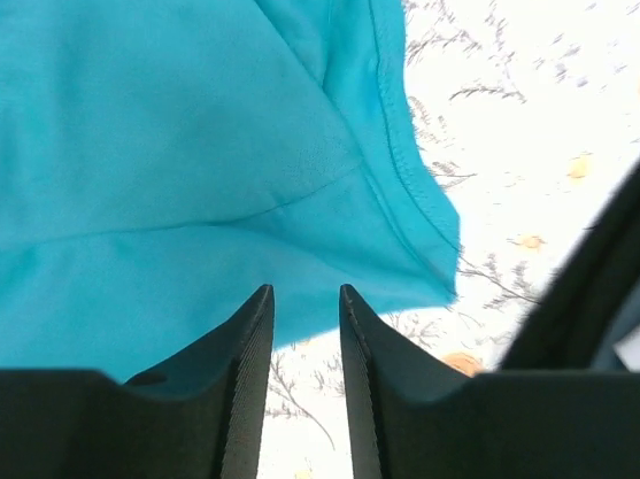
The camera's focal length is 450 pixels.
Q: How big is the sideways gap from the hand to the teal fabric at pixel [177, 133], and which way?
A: Approximately 2.2 in to the left.
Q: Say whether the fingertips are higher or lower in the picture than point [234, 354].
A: The fingertips are higher in the picture.
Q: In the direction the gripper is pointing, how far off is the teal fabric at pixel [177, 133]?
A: Roughly 3.1 in ahead of the tips.
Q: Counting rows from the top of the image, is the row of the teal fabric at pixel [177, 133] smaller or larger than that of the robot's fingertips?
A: The row number is smaller for the teal fabric at pixel [177, 133].
